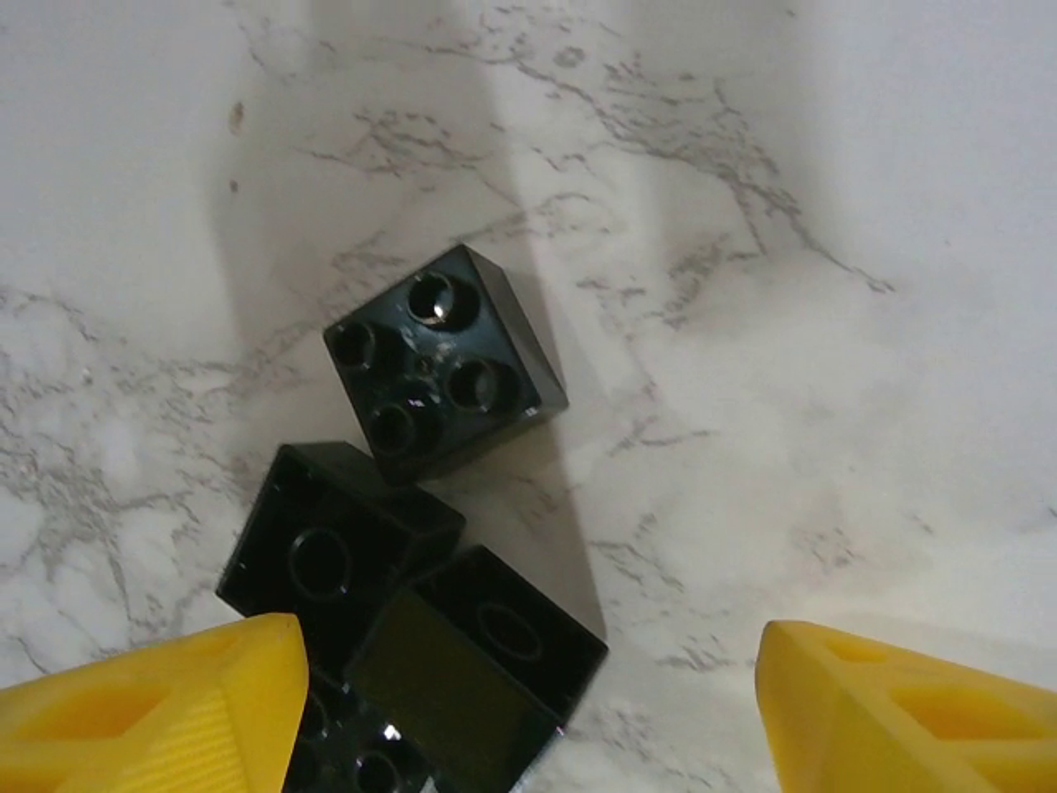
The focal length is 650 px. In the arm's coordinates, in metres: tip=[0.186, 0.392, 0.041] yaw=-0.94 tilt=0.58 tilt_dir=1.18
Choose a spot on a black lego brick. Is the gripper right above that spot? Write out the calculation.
Black lego brick: at (471, 661)
Where the gripper would land: (540, 645)
Offset right in the image ~ -0.008 m
Offset up in the image ~ -0.001 m
Image right, in the arm's axes = (cos(yaw), sin(yaw)) = (cos(-0.94), sin(-0.94)) = (0.590, -0.808)
Image up, in the arm's axes = (-sin(yaw), cos(yaw)) = (0.808, 0.590)
Move = offset right * image right + offset up * image up = -0.008 * (0.590, -0.808) + (-0.001) * (0.808, 0.590) = (-0.006, 0.006) m
New position = tip + move = (0.186, 0.392) + (-0.006, 0.006) = (0.180, 0.398) m
Distance to move = sqrt((-0.006)**2 + 0.006**2) = 0.008 m
Lined up (within 0.02 m)? 0.008 < 0.02, so yes
